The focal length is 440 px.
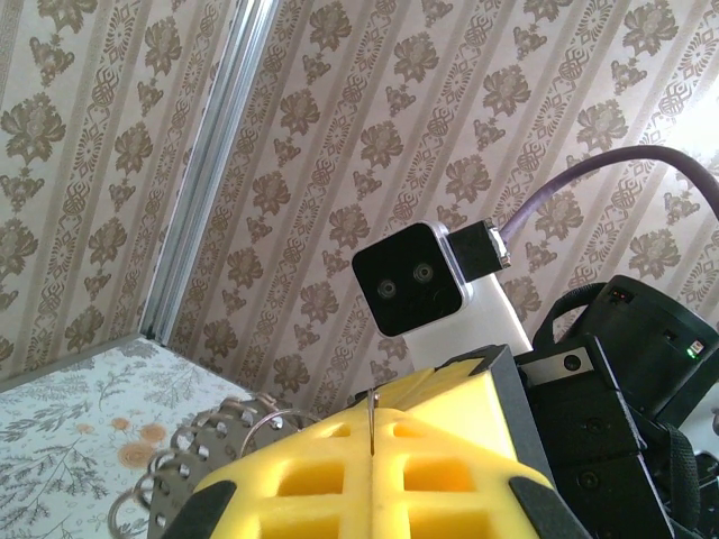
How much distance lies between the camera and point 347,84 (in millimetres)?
670

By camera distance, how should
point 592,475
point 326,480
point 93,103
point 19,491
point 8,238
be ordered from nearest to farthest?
point 326,480 < point 592,475 < point 19,491 < point 8,238 < point 93,103

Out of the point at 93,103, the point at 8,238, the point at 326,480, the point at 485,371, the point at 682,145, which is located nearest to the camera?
the point at 326,480

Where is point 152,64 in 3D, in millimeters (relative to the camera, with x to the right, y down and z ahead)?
(-267, -260, 548)

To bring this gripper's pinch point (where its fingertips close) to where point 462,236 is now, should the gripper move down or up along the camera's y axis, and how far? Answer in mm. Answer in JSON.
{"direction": "up", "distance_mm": 49}

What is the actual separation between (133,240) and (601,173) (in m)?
0.691

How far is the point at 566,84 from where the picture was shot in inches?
24.02

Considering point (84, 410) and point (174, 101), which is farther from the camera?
point (174, 101)

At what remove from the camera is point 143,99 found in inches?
21.95

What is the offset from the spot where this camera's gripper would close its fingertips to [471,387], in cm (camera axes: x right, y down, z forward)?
(2.5, -0.6, 1.3)

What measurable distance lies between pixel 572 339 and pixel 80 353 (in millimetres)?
697

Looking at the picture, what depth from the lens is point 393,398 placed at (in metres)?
0.124

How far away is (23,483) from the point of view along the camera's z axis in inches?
15.74

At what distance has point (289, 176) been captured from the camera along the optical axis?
707 mm

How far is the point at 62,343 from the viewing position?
1.970ft

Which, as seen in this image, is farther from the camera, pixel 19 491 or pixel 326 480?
pixel 19 491

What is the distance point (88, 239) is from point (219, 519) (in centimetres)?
62.2

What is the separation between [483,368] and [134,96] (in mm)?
585

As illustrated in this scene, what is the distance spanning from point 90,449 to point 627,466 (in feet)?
1.686

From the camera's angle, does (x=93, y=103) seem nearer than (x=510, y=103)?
Yes

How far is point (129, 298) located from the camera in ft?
2.307

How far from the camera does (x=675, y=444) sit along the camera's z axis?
19.4cm

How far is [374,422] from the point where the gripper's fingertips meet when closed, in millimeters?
13

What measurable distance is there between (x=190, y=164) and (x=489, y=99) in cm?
47.4

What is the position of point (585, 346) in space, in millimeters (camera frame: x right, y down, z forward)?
(82, 28, 160)

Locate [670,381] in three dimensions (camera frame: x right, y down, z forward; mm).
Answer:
(139, 50, 196)

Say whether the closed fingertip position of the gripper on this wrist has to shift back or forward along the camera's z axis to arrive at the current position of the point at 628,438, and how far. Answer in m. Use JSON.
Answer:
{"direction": "forward", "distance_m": 0.047}
